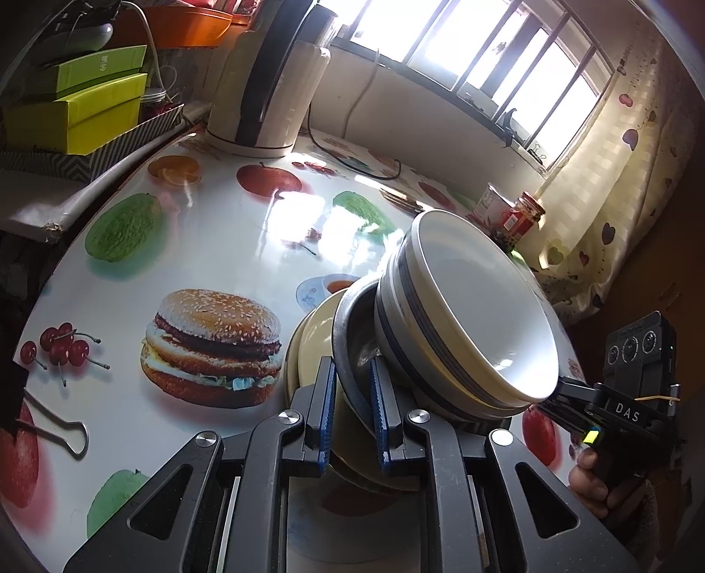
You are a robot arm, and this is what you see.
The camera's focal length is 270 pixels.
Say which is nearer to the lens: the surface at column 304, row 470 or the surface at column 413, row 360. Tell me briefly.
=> The surface at column 304, row 470 is in front.
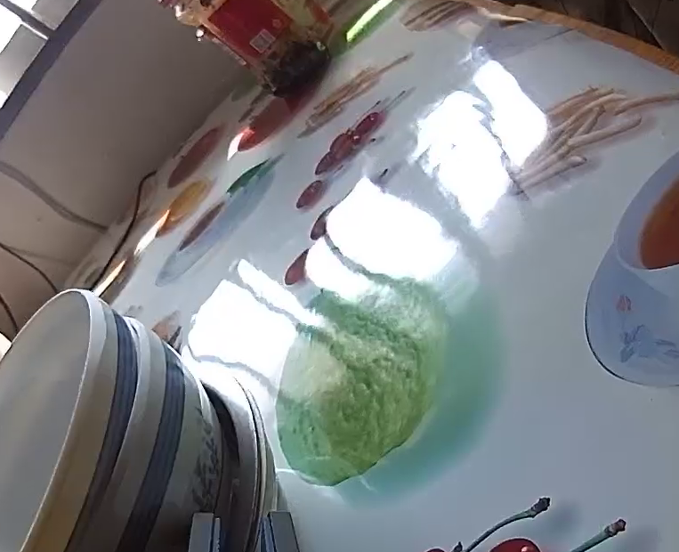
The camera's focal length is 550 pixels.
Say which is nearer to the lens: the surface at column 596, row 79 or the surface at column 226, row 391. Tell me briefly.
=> The surface at column 226, row 391 is in front.
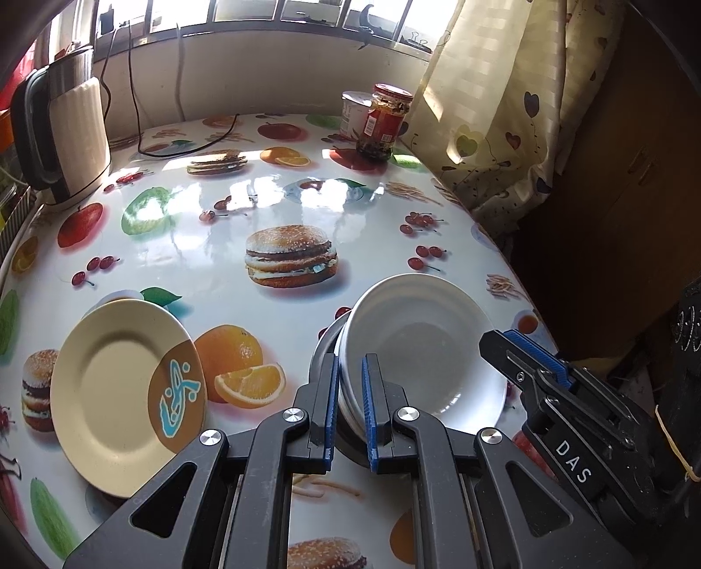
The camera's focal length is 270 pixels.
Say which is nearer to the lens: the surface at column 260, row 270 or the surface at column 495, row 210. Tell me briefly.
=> The surface at column 260, row 270 is in front.
